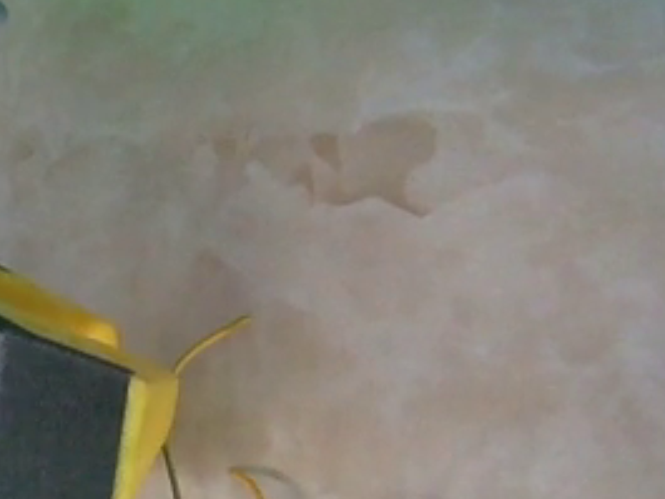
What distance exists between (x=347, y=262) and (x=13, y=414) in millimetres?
100

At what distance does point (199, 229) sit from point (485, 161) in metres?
0.090

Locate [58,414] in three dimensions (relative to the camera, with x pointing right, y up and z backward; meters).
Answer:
(-0.055, -0.033, -0.194)

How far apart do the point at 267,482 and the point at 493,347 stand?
0.067m

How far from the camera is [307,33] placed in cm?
29.3

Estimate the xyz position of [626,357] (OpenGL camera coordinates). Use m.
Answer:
(0.061, -0.023, -0.209)

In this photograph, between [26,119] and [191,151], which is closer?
[191,151]

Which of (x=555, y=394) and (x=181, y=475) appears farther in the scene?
(x=181, y=475)

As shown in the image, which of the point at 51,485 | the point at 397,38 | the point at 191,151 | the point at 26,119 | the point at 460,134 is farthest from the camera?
the point at 26,119

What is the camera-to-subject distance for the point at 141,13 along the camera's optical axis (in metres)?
0.339

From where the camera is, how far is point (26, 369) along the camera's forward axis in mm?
186

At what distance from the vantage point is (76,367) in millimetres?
194

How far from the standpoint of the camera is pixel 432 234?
0.805 ft

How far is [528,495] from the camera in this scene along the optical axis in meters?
0.210

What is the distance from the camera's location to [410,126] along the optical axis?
0.853 feet

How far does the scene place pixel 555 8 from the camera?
24.9 centimetres

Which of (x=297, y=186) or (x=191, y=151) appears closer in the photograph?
(x=297, y=186)

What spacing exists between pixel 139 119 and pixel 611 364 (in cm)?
17.7

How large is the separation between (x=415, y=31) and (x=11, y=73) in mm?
175

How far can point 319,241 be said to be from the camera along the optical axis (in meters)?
0.264

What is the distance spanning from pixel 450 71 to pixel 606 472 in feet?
0.363

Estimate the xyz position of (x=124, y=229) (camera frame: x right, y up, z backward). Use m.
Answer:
(-0.065, 0.006, -0.307)

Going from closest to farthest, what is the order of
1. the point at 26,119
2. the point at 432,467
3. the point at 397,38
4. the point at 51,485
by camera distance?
the point at 51,485
the point at 432,467
the point at 397,38
the point at 26,119
